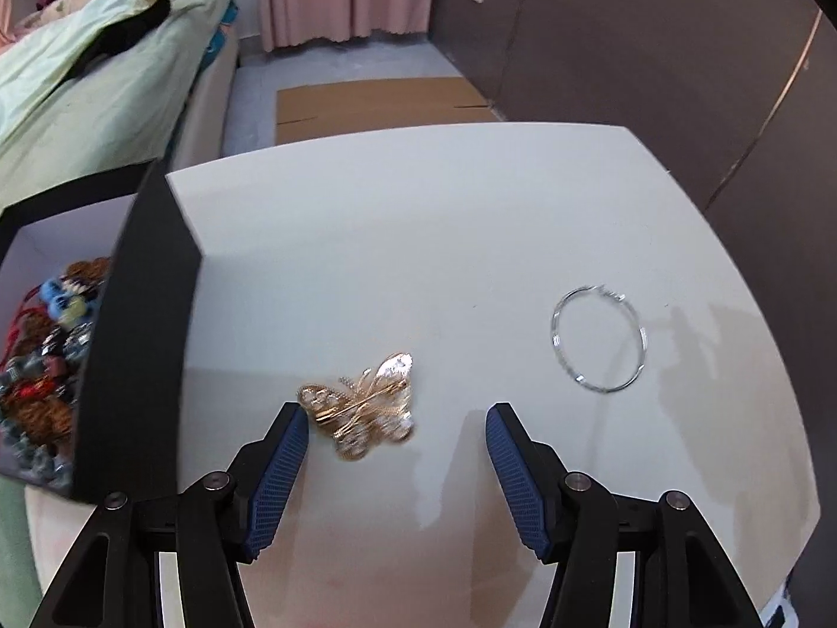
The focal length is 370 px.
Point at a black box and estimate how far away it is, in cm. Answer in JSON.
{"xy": [132, 330], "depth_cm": 9.0}
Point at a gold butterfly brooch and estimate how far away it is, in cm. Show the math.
Pixel: (364, 405)
Opposite edges: (316, 427), (412, 394)
Apparent span = √((412 − 316)² + (427 − 394)²) = 102 px
Actual span ≈ 3.7 cm
Distance = focal length × actual span / apparent span = 370 × 3.7 / 102 = 13.4 cm
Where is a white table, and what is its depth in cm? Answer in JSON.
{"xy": [422, 235], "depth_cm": 16.7}
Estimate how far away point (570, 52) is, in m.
0.617
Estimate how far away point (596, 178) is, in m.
0.200
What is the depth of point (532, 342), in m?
0.144
